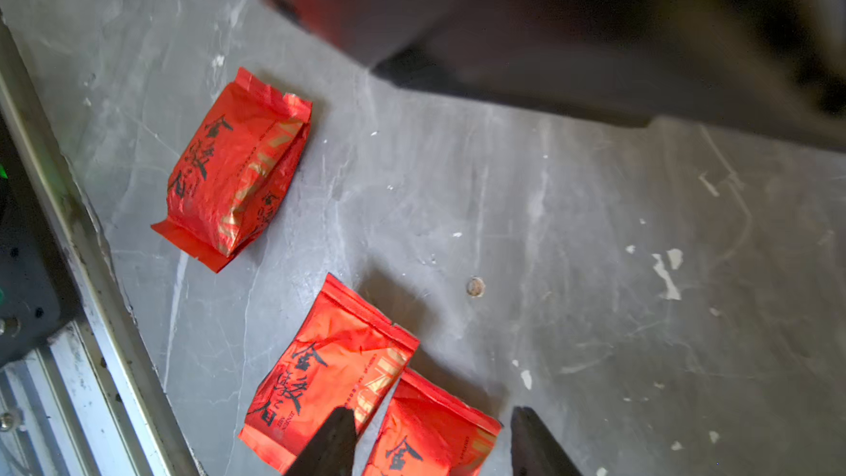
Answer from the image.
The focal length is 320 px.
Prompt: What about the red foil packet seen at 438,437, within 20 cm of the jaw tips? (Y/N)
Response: Y

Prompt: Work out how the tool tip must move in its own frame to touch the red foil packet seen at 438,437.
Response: right by 0.5 cm, then down by 6.4 cm, then forward by 3.9 cm

